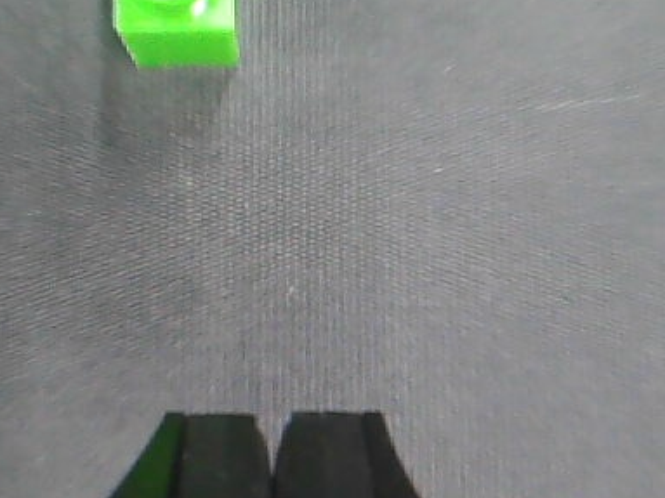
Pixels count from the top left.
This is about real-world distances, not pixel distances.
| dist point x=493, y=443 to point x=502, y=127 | 3.3 in. |
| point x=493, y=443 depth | 9.1 in. |
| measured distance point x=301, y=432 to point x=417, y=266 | 5.4 in. |
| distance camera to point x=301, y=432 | 3.9 in. |
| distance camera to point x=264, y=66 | 9.3 in. |
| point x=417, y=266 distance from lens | 9.2 in. |
